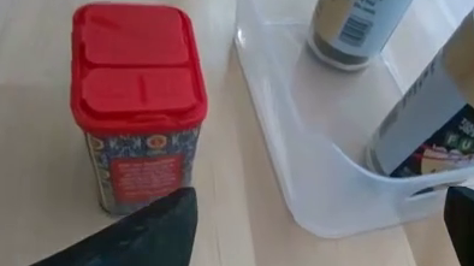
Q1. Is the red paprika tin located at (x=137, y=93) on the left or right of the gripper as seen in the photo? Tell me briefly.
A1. Should be left.

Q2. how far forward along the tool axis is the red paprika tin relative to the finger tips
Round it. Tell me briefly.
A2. Still 4 cm.

